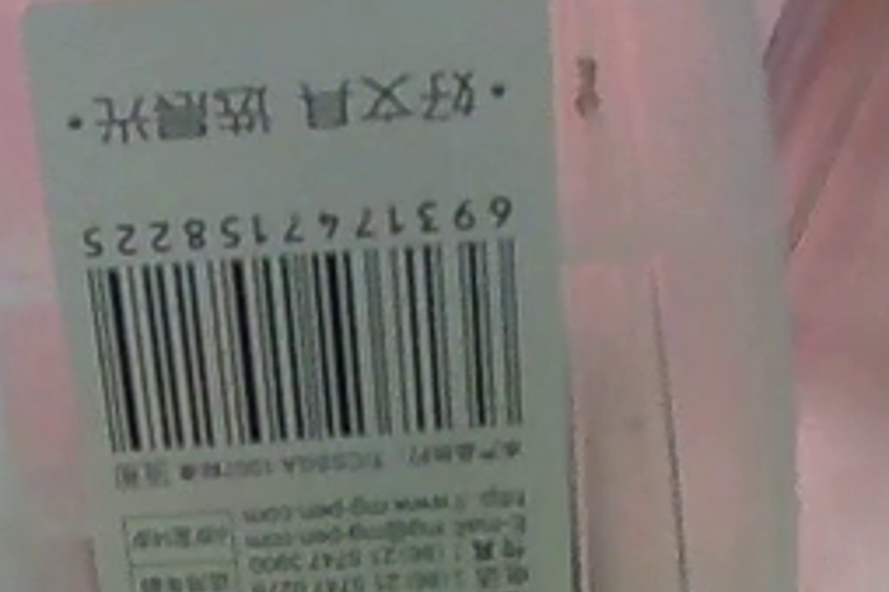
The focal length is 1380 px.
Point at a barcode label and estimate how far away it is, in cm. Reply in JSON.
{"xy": [292, 348], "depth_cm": 6.9}
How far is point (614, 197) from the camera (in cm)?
6.9
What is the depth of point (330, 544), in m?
0.072
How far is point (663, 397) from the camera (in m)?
0.073
